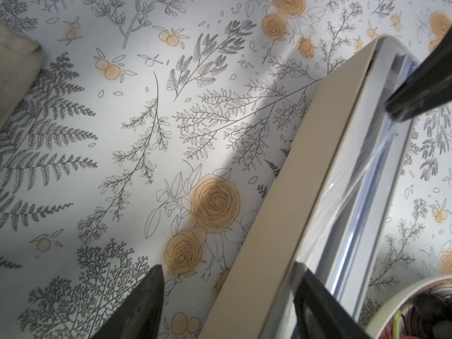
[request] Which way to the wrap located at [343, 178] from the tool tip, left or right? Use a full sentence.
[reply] Relative to the gripper, the wrap located at [343, 178] is on the right.
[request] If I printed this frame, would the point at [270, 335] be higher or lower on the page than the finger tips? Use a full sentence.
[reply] In the frame, the point at [270, 335] appears lower than the finger tips.
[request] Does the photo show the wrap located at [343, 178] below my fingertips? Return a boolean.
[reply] False.
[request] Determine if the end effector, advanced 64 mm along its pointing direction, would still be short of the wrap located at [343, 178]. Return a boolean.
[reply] false
